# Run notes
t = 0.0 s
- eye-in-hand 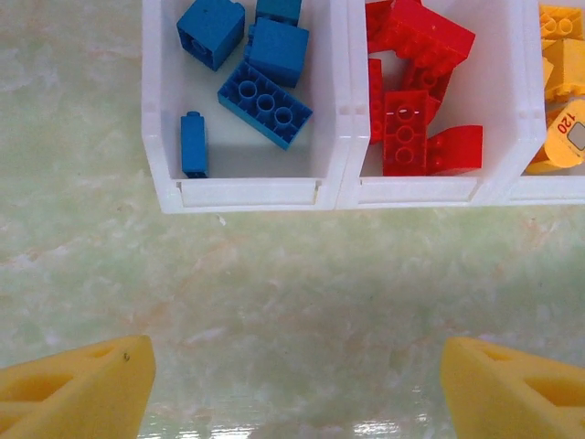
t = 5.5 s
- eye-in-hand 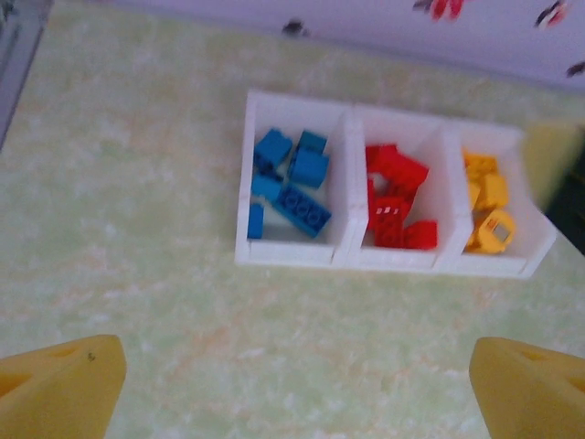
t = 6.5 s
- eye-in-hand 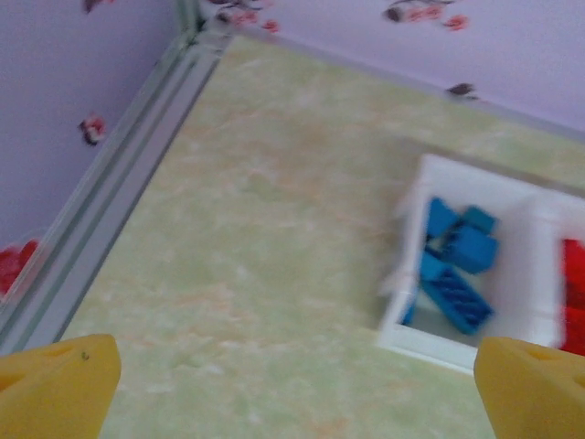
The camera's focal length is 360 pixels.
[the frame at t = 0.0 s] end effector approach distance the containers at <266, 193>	152mm.
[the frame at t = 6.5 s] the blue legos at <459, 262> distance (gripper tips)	323mm.
